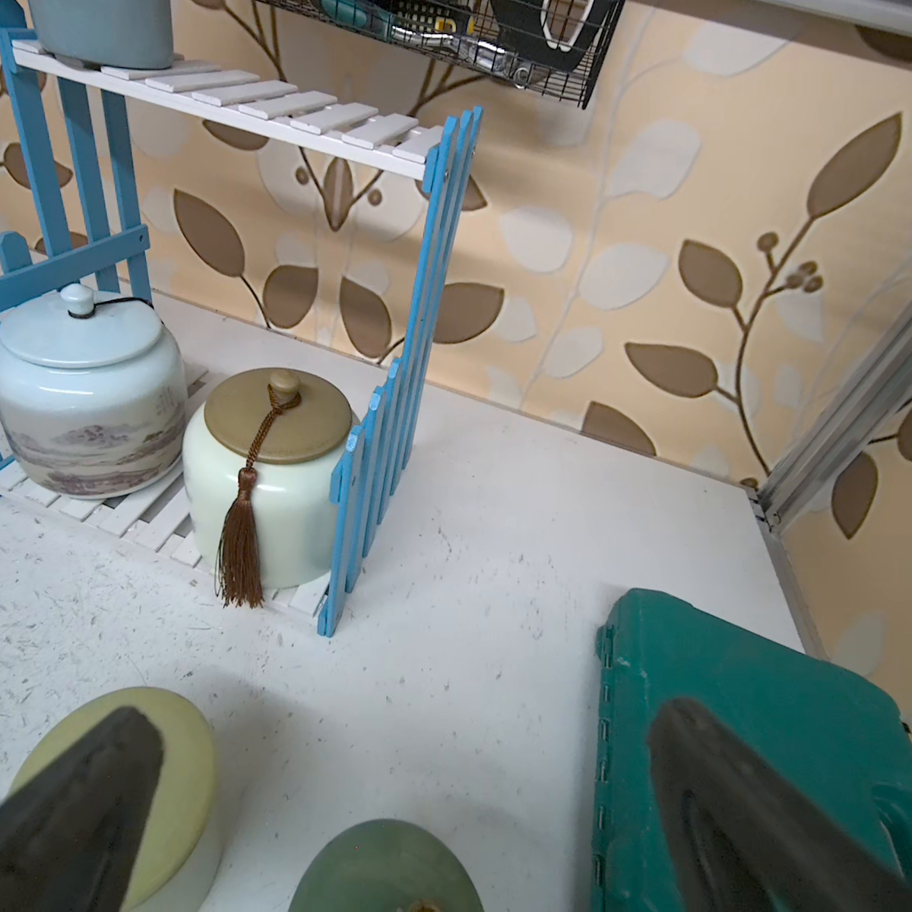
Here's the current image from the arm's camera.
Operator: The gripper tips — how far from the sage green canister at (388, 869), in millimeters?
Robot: Approximately 154 mm
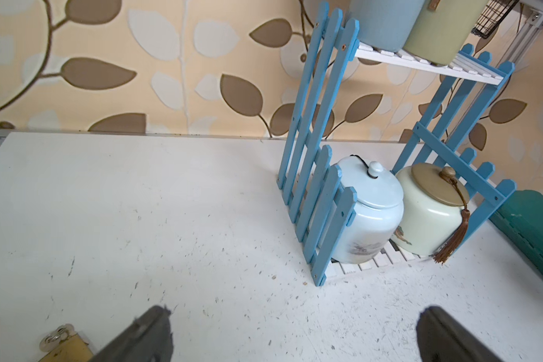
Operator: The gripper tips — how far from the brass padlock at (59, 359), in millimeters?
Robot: Approximately 277 mm
